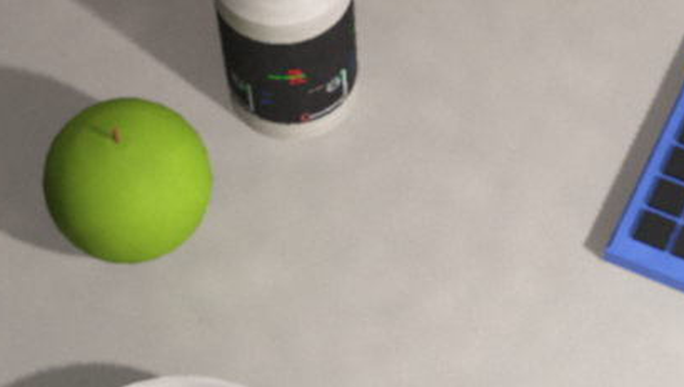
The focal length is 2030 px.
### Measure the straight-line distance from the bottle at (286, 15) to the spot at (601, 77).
Close to 18.2 cm.

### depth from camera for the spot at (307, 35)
Looks like 90.6 cm.

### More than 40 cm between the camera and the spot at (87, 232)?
Yes.

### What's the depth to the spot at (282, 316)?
93.5 cm or so.

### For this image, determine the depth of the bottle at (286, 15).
89.3 cm from the camera.

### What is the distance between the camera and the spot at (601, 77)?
Close to 99.2 cm.

